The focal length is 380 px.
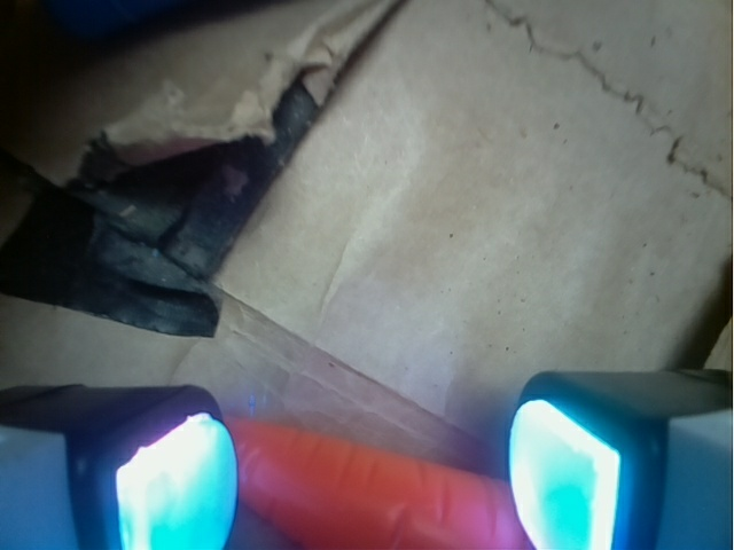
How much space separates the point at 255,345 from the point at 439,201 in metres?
0.05

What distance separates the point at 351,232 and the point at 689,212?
0.08 m

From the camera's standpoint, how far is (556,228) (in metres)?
0.09

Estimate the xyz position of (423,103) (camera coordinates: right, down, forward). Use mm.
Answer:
(17, -40, 84)

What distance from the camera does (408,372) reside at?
0.08m

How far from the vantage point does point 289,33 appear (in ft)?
0.27

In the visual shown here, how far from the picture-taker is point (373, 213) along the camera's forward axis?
0.270ft

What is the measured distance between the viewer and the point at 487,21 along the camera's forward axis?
85 mm

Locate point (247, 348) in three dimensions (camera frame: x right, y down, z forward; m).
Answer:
(-0.021, 0.014, 0.079)

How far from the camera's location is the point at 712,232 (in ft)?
0.28

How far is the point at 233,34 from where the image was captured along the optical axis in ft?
0.27

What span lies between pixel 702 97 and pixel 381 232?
0.09 meters

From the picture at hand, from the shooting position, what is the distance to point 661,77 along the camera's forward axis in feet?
0.29

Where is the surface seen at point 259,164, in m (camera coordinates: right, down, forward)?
(-0.018, -0.023, 0.074)

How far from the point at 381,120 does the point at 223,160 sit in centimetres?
3.6

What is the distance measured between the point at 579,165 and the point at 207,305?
0.09 meters

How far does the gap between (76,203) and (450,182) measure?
7.7 cm

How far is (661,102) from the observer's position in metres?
0.09
